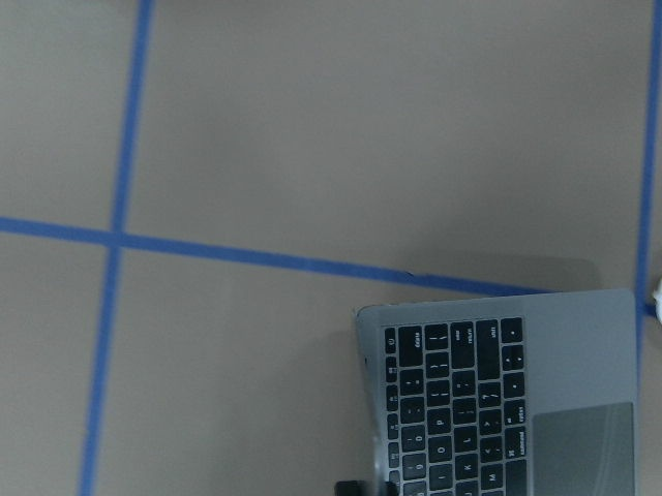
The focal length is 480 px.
### closest to cam between pixel (621, 240) and pixel (561, 410)? Answer in a sentence.
Between pixel (621, 240) and pixel (561, 410), the lens is nearest to pixel (561, 410).

### What's the as-the-crow-flies distance from pixel (510, 113) to pixel (359, 107)? (in cm) Answer in a sentence.
Measured in 3D, the distance from pixel (510, 113) to pixel (359, 107) is 12.0 cm.

### What distance is pixel (510, 113) from the camera at? (in cm) Answer in a sentence.
Seen from the camera, pixel (510, 113) lies at a depth of 37.4 cm.

### How far do you reckon pixel (153, 256) is from pixel (621, 240)? (in cm) Answer in a sentence.
Pixel (153, 256) and pixel (621, 240) sit about 35.7 cm from each other.

### Tell me the distance between pixel (563, 308) and pixel (561, 410). (in cm) Answer in a sentence.
The 3D distance between pixel (563, 308) and pixel (561, 410) comes to 6.7 cm.

### What's the camera depth reading for pixel (153, 240)? (in cm) Answer in a sentence.
In camera coordinates, pixel (153, 240) has a depth of 33.5 cm.

### How far does pixel (563, 308) lie from the point of view of this shot? (in cm) Answer in a sentence.
Pixel (563, 308) appears at a camera distance of 31.1 cm.

